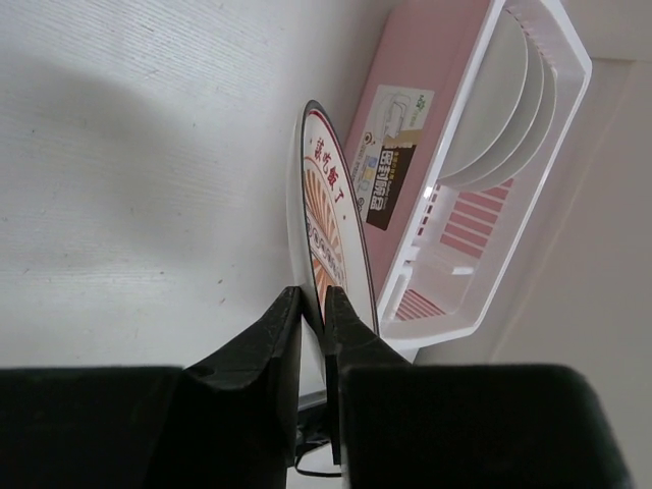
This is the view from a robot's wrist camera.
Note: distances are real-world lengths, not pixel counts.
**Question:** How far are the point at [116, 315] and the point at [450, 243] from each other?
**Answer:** Close to 20.0 inches.

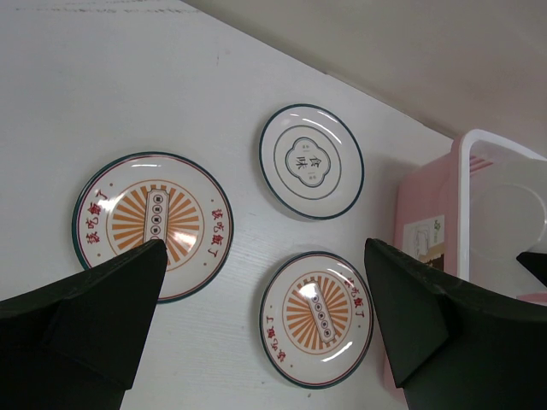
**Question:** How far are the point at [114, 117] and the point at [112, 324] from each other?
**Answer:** Close to 14.4 inches.

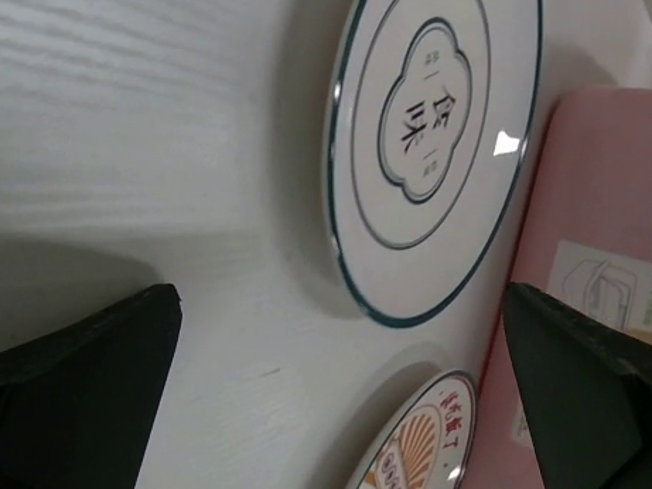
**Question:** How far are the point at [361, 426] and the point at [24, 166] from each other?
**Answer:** Close to 8.1 inches.

